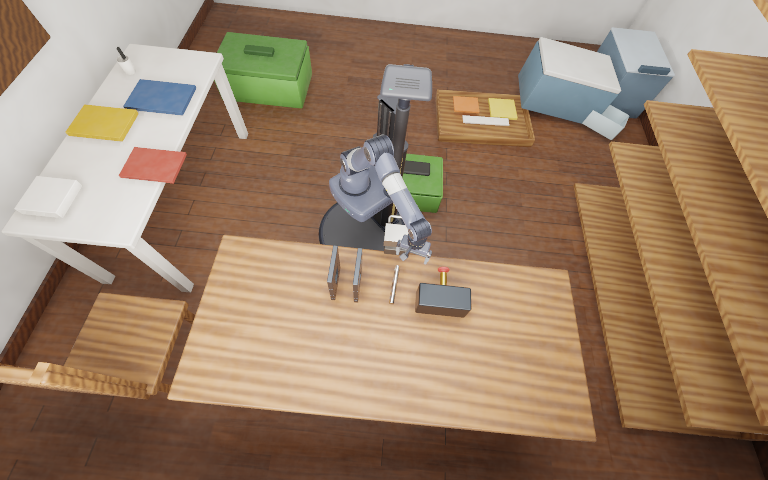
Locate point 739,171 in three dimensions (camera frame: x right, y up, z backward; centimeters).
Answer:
(191.6, 36.9, -193.0)

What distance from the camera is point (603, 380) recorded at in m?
2.231

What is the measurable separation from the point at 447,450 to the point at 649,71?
325.8 centimetres

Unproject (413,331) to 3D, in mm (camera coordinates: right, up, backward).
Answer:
(126, -389, -1525)

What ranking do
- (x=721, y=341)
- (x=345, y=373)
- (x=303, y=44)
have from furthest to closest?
(x=303, y=44) → (x=721, y=341) → (x=345, y=373)

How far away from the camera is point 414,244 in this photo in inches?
51.68

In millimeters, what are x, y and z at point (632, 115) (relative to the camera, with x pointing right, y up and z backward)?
(2314, 1159, -3335)

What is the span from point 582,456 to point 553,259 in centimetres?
123.6

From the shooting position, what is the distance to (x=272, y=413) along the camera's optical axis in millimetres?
2042

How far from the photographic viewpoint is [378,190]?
1817mm

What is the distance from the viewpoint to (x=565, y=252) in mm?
2646

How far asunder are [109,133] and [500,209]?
257.9 cm

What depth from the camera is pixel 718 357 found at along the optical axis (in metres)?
1.802

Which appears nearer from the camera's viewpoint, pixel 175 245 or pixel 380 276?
pixel 380 276

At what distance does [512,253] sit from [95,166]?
103.04 inches

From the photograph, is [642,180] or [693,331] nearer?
[693,331]

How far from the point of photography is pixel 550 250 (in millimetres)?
2647

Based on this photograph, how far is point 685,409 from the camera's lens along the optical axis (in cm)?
168.7

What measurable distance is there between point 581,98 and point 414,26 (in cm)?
192.0

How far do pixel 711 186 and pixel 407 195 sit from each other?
5.678ft

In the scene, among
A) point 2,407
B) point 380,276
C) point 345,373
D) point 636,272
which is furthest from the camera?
point 636,272

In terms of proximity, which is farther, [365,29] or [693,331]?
[365,29]

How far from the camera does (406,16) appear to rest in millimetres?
3804
